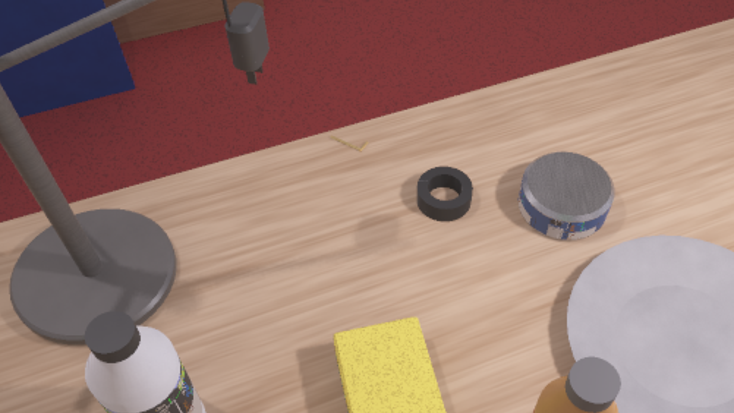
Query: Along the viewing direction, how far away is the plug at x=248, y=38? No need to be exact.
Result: Around 50 cm
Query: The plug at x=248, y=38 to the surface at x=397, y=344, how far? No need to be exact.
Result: Around 25 cm
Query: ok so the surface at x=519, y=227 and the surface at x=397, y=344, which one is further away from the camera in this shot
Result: The surface at x=519, y=227
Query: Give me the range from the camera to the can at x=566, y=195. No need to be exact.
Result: Around 66 cm
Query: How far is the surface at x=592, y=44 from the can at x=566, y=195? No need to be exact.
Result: Around 169 cm
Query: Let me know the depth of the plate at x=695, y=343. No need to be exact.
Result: Around 60 cm
